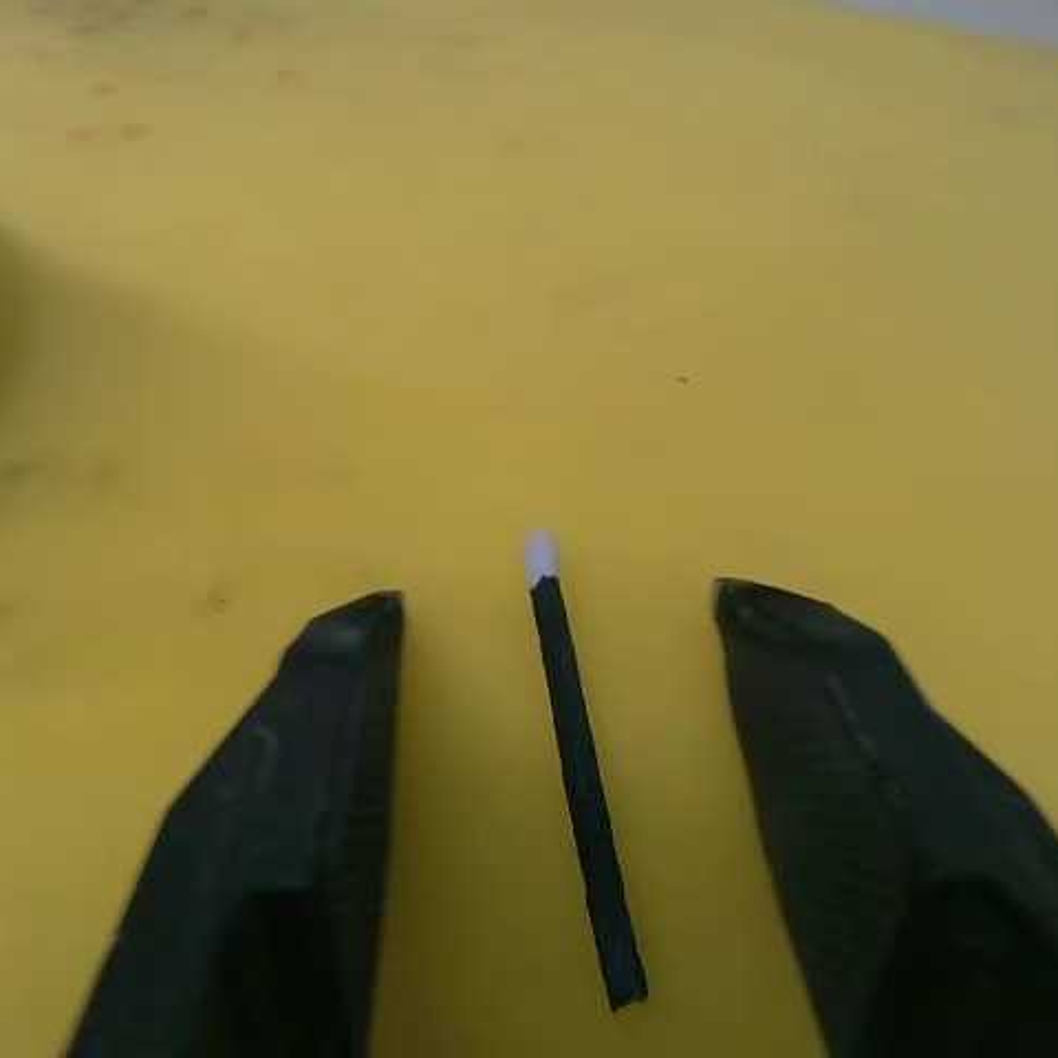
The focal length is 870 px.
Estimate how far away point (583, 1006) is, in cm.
8.0
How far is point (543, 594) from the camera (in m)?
0.108
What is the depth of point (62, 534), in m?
0.116
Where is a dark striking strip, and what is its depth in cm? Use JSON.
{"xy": [613, 935], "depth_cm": 8.3}
